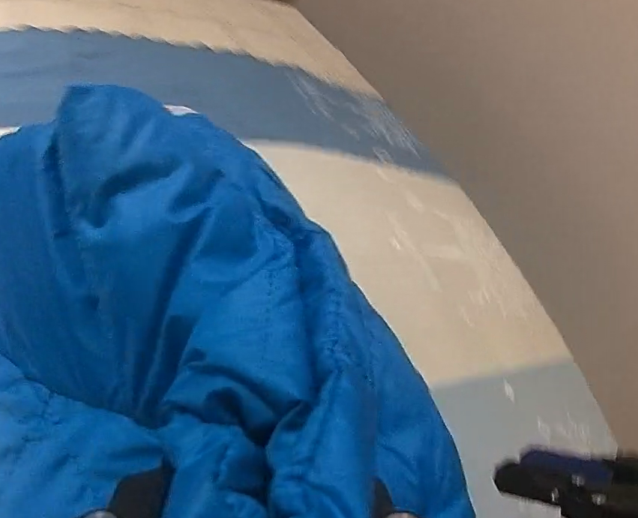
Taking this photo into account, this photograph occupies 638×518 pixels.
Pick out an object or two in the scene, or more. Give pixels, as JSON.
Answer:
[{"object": "jacket", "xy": [160, 315]}]

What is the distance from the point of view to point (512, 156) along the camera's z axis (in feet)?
3.223

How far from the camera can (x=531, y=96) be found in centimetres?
94.6

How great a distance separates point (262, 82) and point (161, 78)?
0.617 ft

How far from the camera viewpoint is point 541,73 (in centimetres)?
92.0

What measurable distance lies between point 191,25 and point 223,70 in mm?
211

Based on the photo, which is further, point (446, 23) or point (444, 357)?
point (446, 23)

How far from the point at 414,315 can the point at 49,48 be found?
62.6 centimetres

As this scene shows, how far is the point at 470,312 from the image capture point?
559 mm

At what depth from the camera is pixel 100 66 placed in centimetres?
56.2

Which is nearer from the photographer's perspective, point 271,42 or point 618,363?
point 618,363

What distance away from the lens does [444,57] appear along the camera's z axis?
116.9cm

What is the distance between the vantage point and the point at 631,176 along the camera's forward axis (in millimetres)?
744

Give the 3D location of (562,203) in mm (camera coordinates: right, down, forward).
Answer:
(522, -134, 882)

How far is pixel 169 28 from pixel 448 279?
2.159 feet

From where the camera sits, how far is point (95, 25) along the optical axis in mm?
656

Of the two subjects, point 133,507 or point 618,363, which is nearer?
point 133,507

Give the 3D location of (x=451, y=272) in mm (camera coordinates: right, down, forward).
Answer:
(178, 14, 600)
